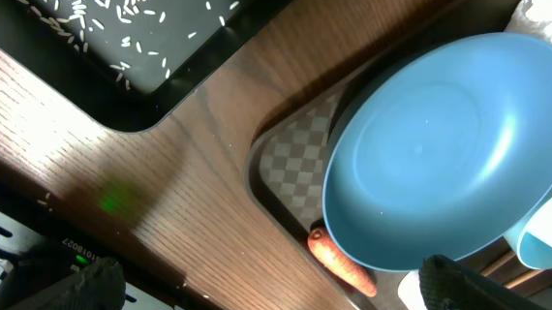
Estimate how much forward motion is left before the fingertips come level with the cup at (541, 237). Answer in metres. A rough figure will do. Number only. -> 0.17
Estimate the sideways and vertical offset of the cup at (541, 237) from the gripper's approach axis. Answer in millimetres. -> right: 261; down: 124
